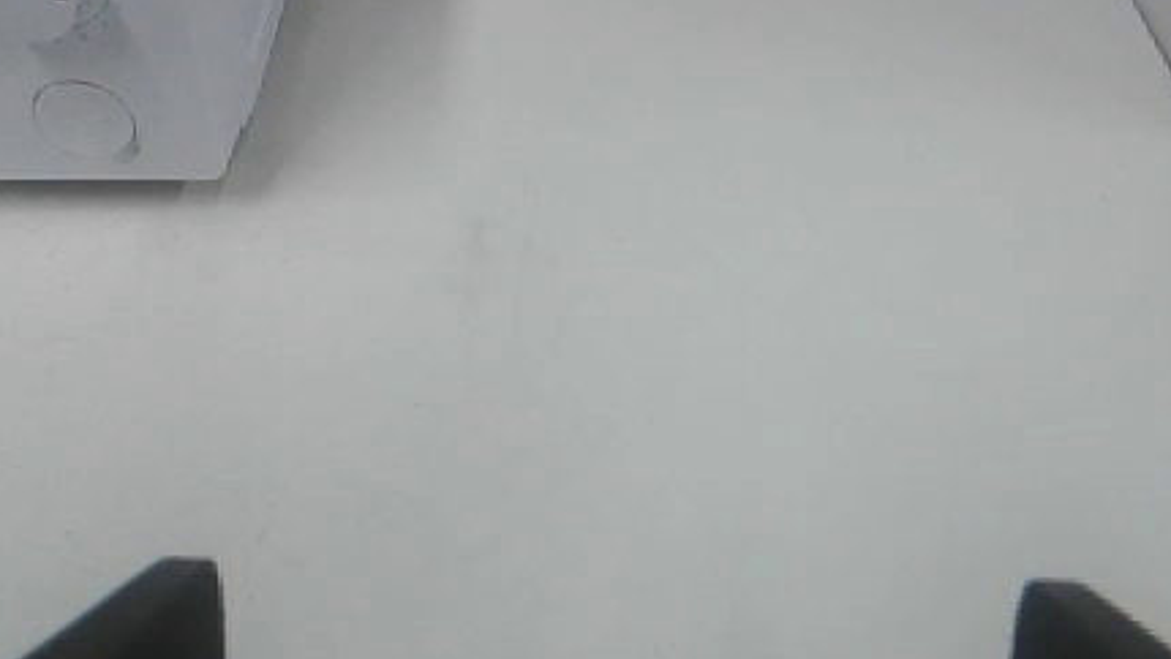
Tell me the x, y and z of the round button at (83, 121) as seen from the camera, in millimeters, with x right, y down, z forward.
(-197, -67, 490)
